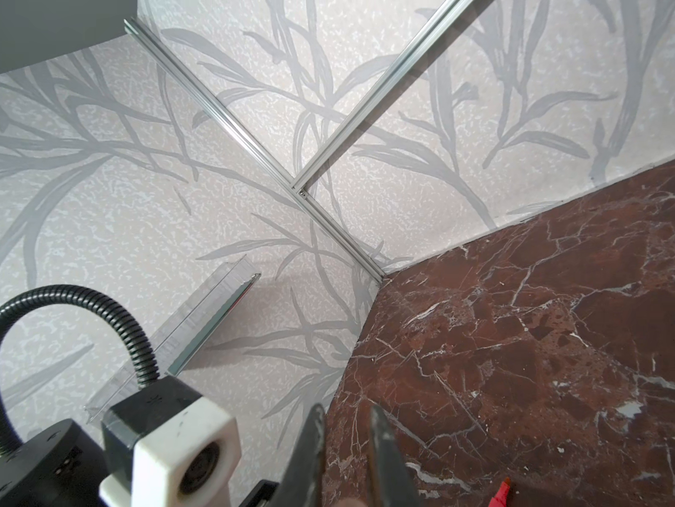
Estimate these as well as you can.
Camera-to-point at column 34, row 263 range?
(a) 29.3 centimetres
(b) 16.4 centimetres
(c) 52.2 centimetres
c
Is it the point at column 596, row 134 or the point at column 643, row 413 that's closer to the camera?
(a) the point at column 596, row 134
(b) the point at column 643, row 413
b
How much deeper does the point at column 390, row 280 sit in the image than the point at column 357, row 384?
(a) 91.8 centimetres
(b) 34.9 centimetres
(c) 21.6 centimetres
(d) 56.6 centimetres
c
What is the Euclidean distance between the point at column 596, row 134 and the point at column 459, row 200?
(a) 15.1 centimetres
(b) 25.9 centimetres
b
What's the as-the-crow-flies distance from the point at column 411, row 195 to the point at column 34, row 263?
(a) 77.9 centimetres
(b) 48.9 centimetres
a
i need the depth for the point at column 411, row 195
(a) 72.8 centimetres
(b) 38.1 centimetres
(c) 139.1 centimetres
a
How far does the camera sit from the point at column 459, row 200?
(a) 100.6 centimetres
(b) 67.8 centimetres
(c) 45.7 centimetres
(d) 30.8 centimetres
b
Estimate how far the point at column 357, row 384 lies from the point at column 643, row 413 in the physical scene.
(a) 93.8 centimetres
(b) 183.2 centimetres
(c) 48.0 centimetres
c
